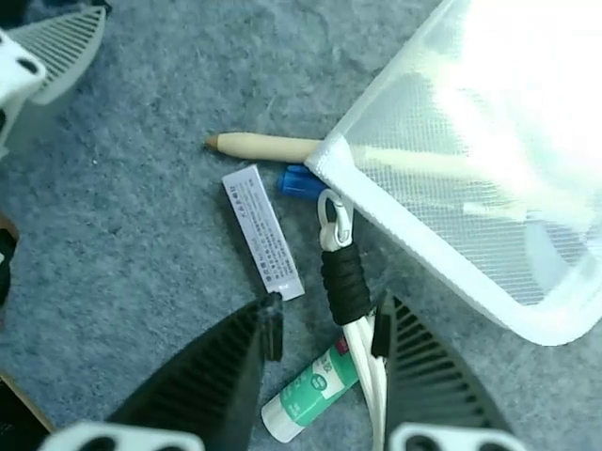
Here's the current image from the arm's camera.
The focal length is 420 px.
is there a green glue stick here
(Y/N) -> Y
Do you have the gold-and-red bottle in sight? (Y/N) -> N
